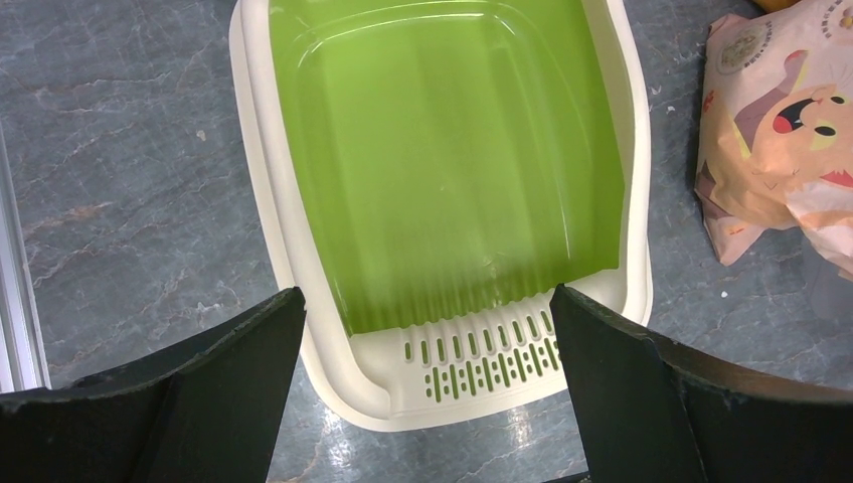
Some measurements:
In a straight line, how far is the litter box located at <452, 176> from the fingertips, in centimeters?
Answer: 27.1 centimeters away.
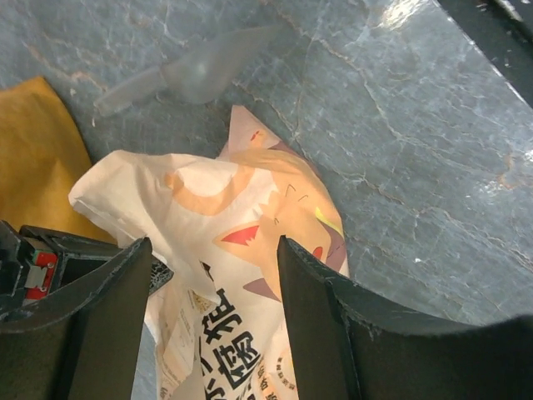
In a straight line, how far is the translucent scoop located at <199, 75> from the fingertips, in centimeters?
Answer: 25.0 centimeters away.
